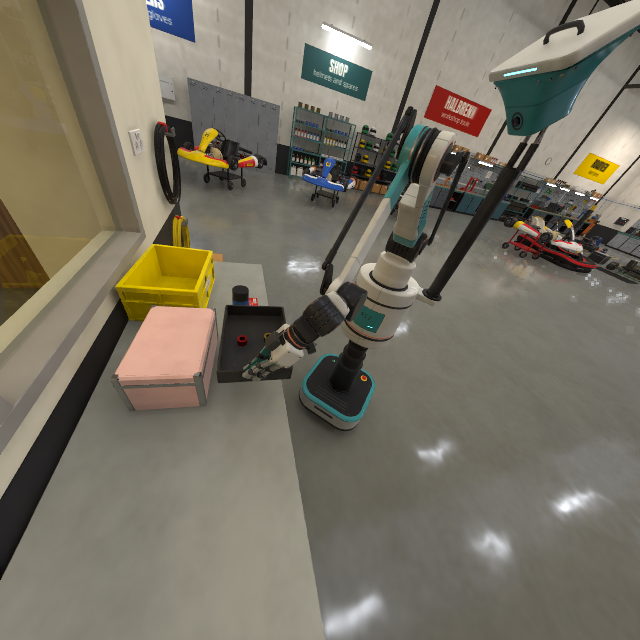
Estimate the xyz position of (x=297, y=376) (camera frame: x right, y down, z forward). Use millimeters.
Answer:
(-180, 451, 1811)

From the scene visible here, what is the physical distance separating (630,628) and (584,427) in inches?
55.40

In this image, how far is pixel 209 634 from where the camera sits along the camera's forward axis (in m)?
0.413

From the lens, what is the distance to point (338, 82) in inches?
277.73

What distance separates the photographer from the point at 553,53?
0.515 meters

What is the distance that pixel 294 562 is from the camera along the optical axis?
1.654 ft

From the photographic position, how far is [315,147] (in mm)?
8014

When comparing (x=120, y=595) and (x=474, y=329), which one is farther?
(x=474, y=329)

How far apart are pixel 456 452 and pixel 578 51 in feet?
6.369

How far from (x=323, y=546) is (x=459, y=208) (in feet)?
42.377

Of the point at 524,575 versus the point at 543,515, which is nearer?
the point at 524,575

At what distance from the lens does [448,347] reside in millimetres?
2541

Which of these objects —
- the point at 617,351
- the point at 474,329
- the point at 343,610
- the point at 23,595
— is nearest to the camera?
the point at 23,595

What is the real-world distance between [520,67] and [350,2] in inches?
379.16

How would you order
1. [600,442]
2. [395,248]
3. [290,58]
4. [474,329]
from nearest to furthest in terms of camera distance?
1. [395,248]
2. [600,442]
3. [474,329]
4. [290,58]

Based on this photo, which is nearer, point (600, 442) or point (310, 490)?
point (310, 490)

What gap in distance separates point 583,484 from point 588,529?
341 mm

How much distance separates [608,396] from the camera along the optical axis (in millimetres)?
2503

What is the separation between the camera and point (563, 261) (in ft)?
21.531

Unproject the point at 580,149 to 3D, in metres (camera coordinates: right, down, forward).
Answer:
(12.445, -8.146, 10.835)

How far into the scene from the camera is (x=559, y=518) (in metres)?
1.435

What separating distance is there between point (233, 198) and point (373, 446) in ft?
17.527

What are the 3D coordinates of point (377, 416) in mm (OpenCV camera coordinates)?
(431, 723, 1698)
